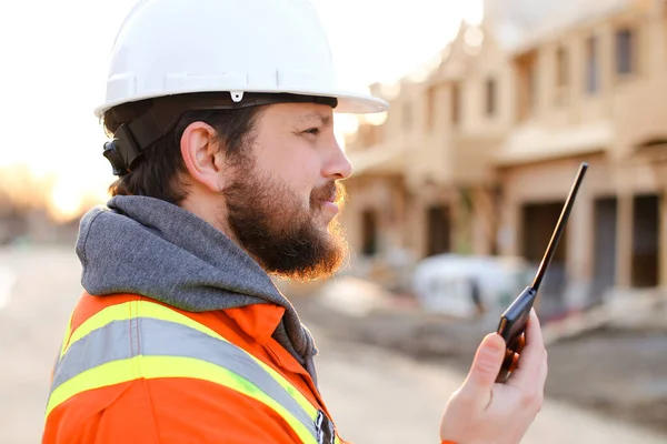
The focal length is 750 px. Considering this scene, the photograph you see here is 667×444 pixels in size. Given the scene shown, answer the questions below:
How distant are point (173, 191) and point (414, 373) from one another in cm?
1007

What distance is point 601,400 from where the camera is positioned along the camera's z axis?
9.64m

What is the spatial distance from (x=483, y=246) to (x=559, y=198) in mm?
3794

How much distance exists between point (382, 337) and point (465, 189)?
7.57 meters

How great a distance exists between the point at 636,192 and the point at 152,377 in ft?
49.9

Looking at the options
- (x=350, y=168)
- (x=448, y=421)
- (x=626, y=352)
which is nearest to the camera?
(x=448, y=421)

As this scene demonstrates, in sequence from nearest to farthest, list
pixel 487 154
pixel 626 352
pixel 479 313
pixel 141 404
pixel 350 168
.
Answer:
pixel 141 404 → pixel 350 168 → pixel 626 352 → pixel 479 313 → pixel 487 154

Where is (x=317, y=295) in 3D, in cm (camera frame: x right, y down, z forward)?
(-49, 223, 2252)

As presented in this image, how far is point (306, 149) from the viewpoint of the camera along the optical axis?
1.86 meters

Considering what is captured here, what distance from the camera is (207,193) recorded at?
182 cm

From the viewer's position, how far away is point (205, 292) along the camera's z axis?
1558mm

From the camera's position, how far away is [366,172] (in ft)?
78.7

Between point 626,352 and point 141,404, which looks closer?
point 141,404

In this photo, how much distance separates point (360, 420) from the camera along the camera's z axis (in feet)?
28.5

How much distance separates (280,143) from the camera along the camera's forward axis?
183cm

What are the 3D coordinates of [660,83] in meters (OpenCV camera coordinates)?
(5.71, -2.41, 13.00)

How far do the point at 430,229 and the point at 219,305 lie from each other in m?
24.2

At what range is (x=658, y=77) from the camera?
13156 mm

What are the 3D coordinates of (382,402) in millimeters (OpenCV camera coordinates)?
(637, 2327, 9602)

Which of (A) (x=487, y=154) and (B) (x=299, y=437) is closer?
(B) (x=299, y=437)

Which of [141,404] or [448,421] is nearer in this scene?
[141,404]

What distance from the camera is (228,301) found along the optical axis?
1.57m

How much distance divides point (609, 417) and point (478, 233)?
13.0m
